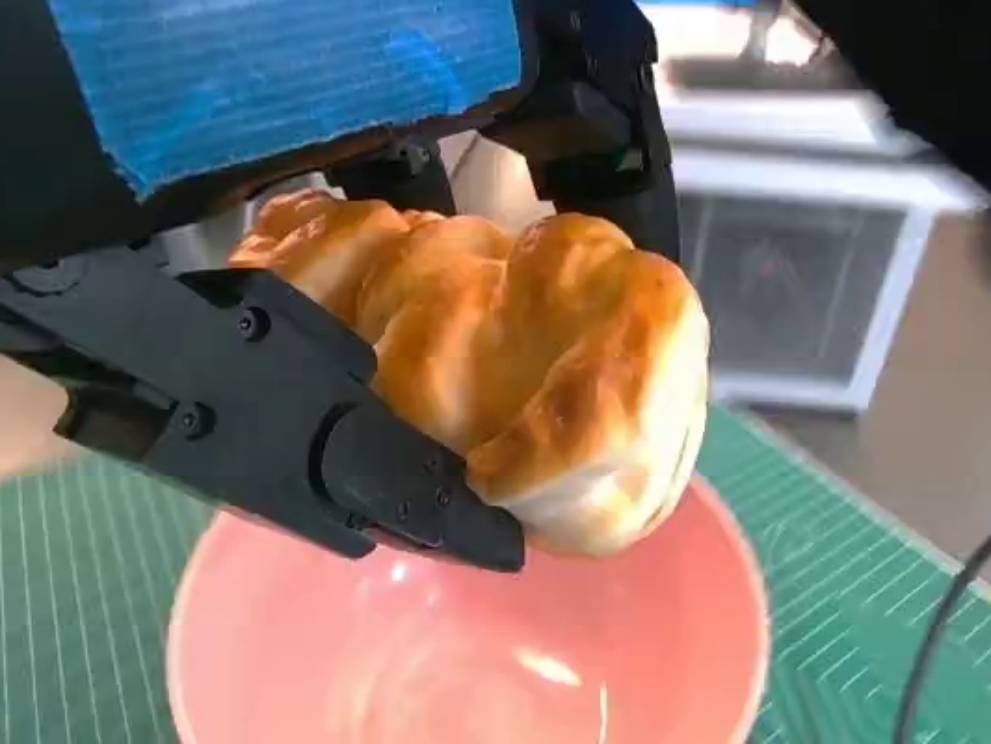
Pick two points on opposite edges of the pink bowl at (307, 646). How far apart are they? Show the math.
True size ≈ 18.9 cm
Edges: (175, 611), (765, 611)
Size in the image = 765 - 175 = 590 px
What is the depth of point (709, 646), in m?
0.27
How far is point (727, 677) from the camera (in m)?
0.24
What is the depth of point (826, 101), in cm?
98.3
